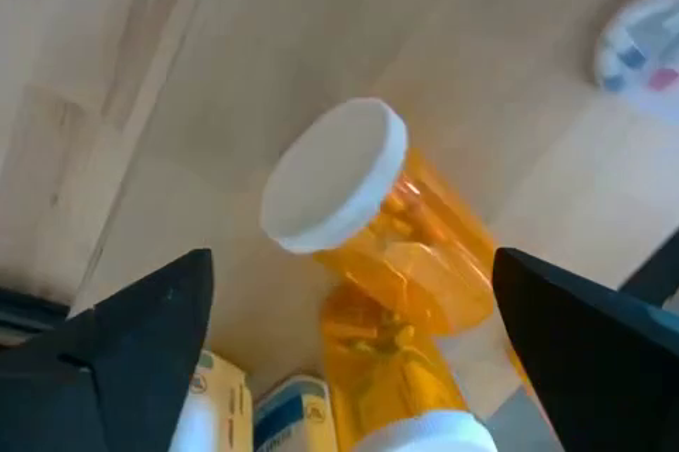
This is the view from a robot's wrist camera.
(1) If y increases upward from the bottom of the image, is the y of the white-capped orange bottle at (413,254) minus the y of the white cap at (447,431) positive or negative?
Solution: positive
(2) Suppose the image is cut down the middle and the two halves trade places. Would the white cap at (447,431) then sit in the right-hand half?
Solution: no
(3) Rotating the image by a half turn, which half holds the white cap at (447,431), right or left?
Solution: left
